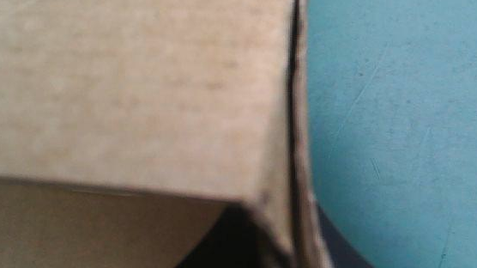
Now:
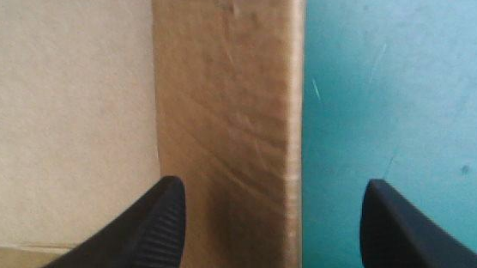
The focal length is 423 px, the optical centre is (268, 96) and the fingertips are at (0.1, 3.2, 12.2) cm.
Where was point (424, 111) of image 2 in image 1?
[470, 183]
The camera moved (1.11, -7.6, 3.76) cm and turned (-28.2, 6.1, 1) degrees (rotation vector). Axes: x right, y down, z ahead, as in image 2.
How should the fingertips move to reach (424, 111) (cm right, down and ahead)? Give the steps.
In image 1: (470, 183)
Lens distortion: small
Without the rotation = (470, 183) rotated by (28.2, -6.1, -1) degrees = (420, -32)
Shift in y = -32 - 111 = -143 px
Pixels from centre = -32 - 96 = -128 px
Depth = (focal length * move down - pixels from centre * move ahead) / shift = (423 * (-7.6) - (-128) * 3.76) / (-143) = (-3214.8 - (-481.28)) / (-143) = -2733.52 / (-143) = 19.1 cm
Right of the camera = (x - centre x) * depth / focal length = (424 - 268) * 19.1 / 423 = 7.0 cm
Down from the camera = (y - centre y) * depth / focal length = (111 - 96) * 19.1 / 423 = 0.7 cm
From the fingertips = (right, down, depth) - fingertips = (7.0, 0.7, 19.1) - (0.1, 3.2, 12.2) = (6.9, -2.5, 6.9) cm
Between the fingers? no
